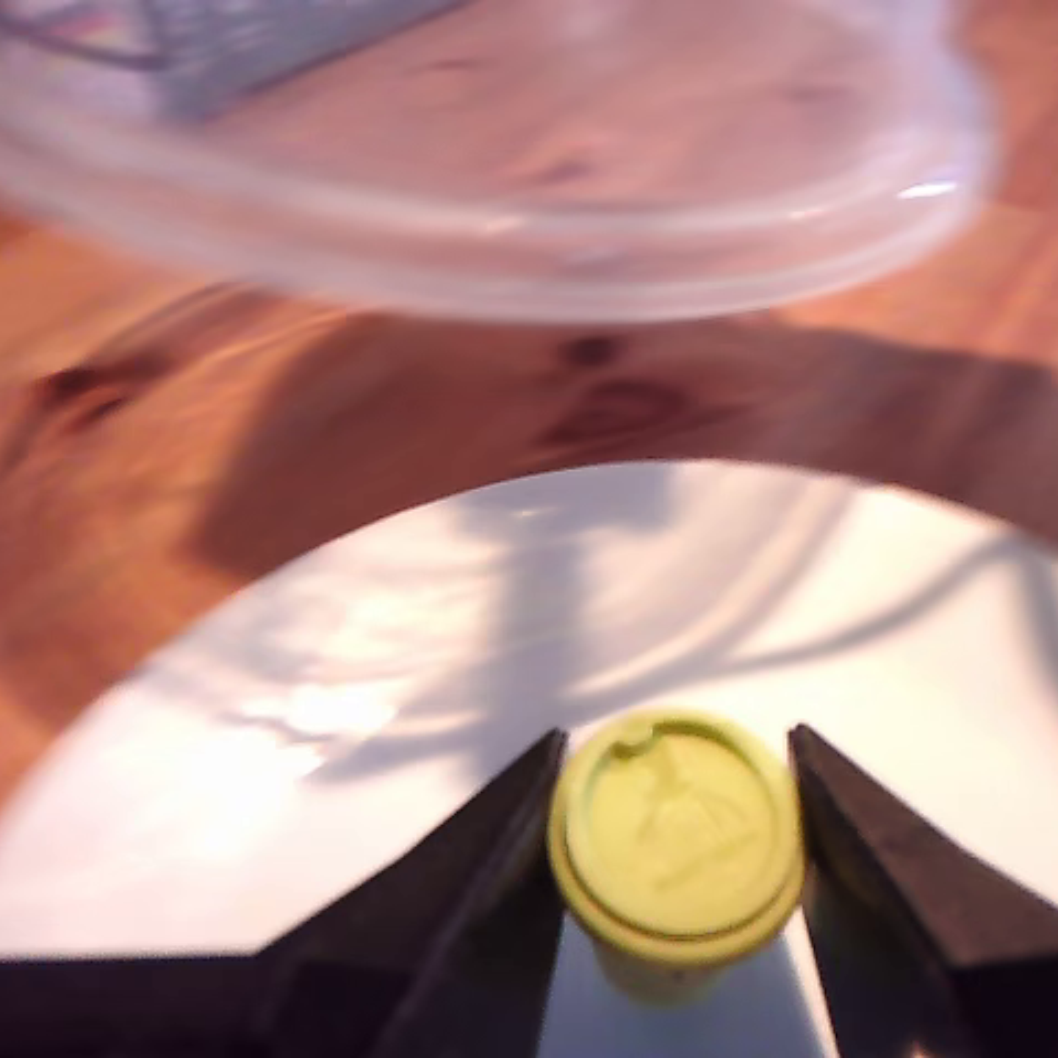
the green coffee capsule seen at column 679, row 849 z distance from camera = 10.8 centimetres.
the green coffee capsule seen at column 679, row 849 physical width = 2.8 centimetres.
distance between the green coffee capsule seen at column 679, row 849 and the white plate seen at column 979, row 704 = 8.1 centimetres.
